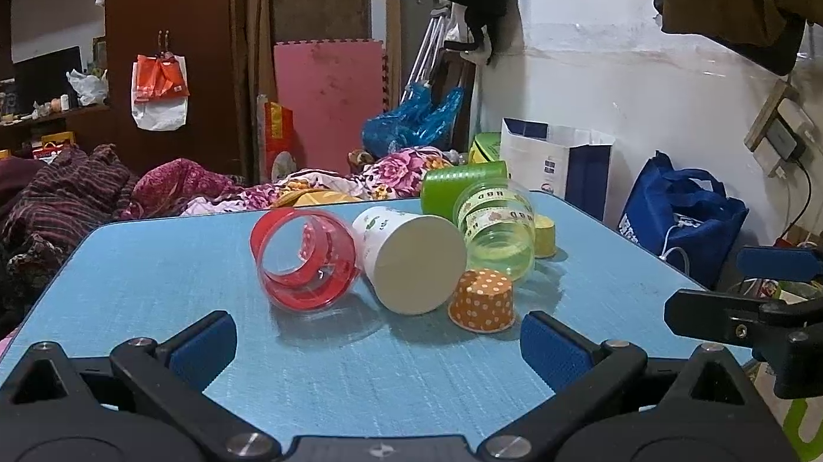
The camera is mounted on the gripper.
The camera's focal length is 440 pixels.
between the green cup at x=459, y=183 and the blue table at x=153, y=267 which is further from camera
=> green cup
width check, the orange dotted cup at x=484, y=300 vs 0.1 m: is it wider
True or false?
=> false
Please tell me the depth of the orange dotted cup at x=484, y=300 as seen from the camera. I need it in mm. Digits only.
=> 286
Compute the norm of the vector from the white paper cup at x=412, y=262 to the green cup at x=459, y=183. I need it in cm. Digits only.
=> 15.1
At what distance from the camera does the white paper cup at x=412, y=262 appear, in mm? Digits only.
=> 296
